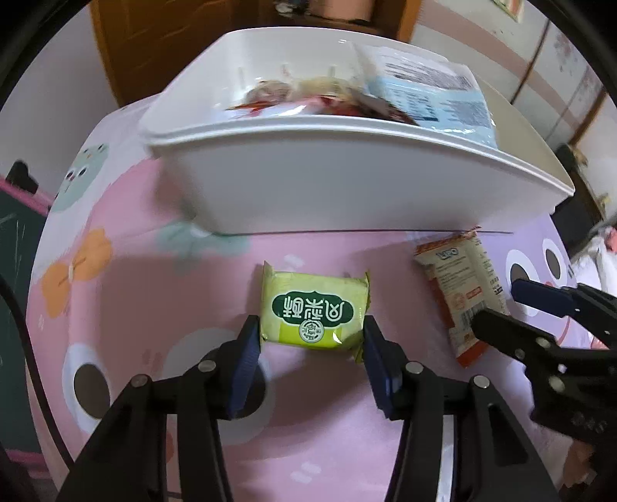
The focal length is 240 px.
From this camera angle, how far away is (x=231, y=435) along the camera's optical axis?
9.8cm

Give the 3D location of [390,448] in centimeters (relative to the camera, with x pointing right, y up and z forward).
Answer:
(4.8, -10.6, 9.9)

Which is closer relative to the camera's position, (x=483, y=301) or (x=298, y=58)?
(x=483, y=301)

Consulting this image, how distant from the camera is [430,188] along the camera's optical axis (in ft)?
0.355

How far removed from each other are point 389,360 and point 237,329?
8.2 centimetres

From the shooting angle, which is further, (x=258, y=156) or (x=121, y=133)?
(x=121, y=133)

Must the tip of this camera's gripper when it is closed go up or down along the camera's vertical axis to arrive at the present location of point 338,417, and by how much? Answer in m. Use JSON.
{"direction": "down", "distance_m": 0.048}

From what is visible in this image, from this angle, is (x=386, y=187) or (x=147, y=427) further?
(x=386, y=187)

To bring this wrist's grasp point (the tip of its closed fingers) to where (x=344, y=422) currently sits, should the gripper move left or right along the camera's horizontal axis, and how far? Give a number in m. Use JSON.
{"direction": "right", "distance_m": 0.021}

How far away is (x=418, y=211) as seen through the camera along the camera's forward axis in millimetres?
130

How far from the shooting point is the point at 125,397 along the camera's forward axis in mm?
51

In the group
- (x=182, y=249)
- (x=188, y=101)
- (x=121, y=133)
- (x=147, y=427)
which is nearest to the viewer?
(x=147, y=427)

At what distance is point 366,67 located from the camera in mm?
150

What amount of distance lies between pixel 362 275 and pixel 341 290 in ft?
0.110

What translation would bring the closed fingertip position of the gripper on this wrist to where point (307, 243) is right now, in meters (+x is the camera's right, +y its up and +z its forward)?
(0.001, 0.046, 0.019)

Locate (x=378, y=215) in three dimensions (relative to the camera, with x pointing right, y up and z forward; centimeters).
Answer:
(4.2, 2.8, 13.4)

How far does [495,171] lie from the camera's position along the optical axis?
89 millimetres

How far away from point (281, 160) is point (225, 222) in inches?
2.29

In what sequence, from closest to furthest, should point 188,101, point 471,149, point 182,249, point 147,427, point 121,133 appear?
1. point 147,427
2. point 471,149
3. point 188,101
4. point 182,249
5. point 121,133

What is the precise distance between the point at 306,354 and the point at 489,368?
132 millimetres

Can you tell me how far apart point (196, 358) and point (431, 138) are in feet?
0.513

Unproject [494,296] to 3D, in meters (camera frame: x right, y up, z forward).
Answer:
(0.131, -0.024, 0.127)

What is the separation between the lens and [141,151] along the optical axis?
0.607ft

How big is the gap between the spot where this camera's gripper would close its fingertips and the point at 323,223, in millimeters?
59

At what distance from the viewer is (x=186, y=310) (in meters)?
0.126

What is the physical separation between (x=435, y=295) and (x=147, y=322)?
0.600ft

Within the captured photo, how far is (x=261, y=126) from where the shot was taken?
0.070 m
